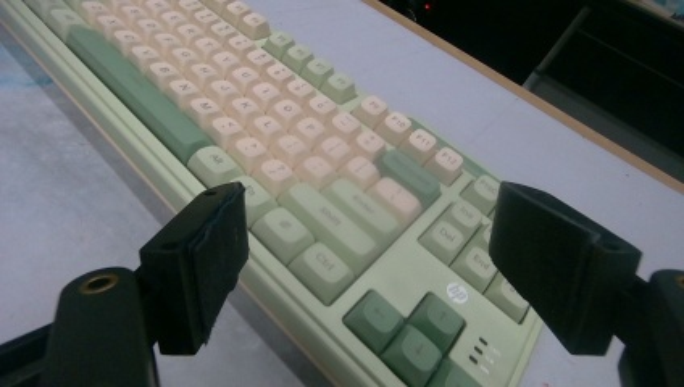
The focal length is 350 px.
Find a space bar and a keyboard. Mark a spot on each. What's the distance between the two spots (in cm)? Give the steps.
Space bar: at (165, 120), depth ≈ 17.2 cm
Keyboard: at (221, 107), depth ≈ 19.5 cm
Offset across the image ≈ 2.3 cm
Depth offset = 19.5 - 17.2 = 2.3 cm
Total distance = sqrt(offset across the image^2 + depth offset^2) = sqrt(2.3^2 + 2.3^2) = 3.3 cm
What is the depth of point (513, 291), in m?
0.157
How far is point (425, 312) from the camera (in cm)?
14.1
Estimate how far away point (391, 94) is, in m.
0.317
